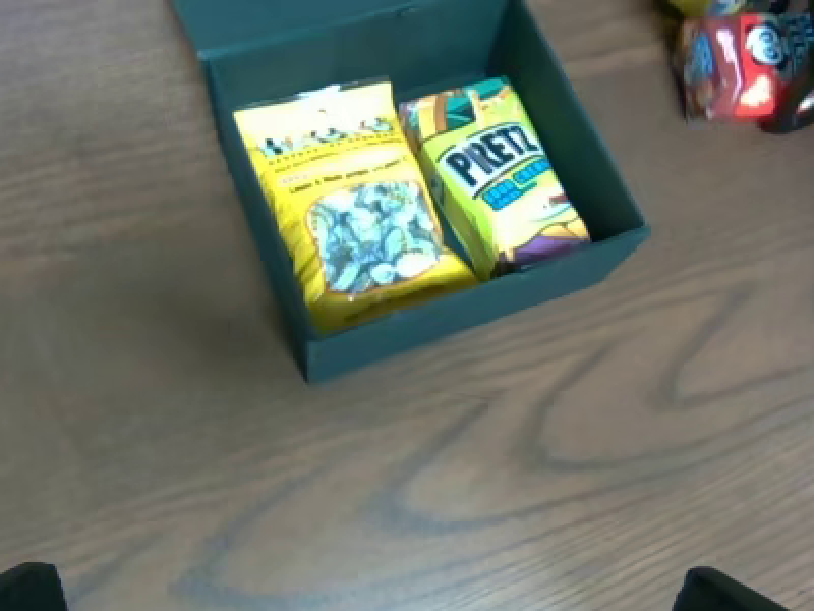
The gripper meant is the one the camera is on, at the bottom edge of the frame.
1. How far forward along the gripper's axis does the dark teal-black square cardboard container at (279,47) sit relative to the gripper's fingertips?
35.6 cm
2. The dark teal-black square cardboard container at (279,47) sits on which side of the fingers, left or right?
Left
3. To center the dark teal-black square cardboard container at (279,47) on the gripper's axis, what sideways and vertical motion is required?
4.9 cm left, then 7.1 cm up
